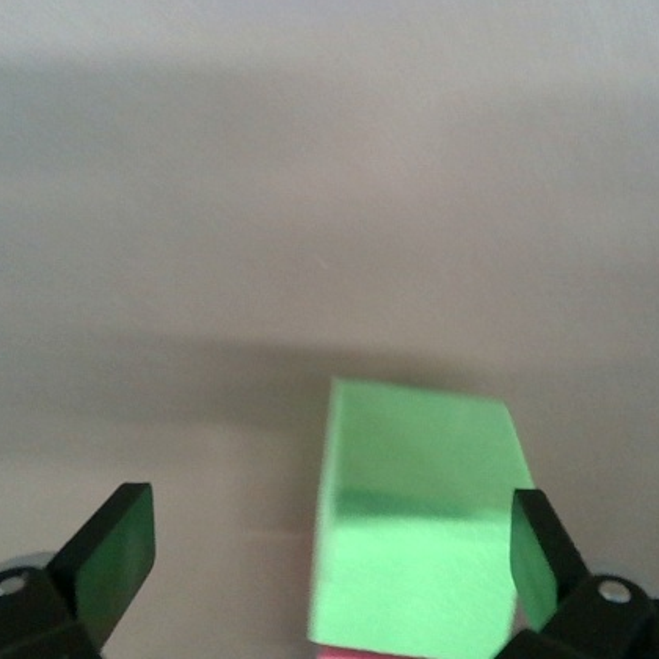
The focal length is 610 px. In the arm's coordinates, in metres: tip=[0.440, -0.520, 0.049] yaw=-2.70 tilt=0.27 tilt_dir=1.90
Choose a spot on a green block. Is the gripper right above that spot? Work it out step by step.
Green block: at (424, 469)
Spot straight below the gripper: (333, 519)
Error right in the picture: about 0.025 m
Error up in the picture: about 0.009 m
Picture right, in the arm's axes = (cos(yaw), sin(yaw)) = (cos(-2.70), sin(-2.70)) = (-0.904, -0.427)
Picture up, in the arm's axes = (-sin(yaw), cos(yaw)) = (0.427, -0.904)
Move = error right * picture right + error up * picture up = 0.025 * (-0.904, -0.427) + 0.009 * (0.427, -0.904) = (-0.019, -0.019) m
Target = tip + move = (0.440, -0.520) + (-0.019, -0.019) = (0.421, -0.539) m
Length of the move = sqrt((-0.019)^2 + (-0.019)^2) = 0.027 m
Lined up (within 0.02 m)? 0.027 >= 0.02, so no
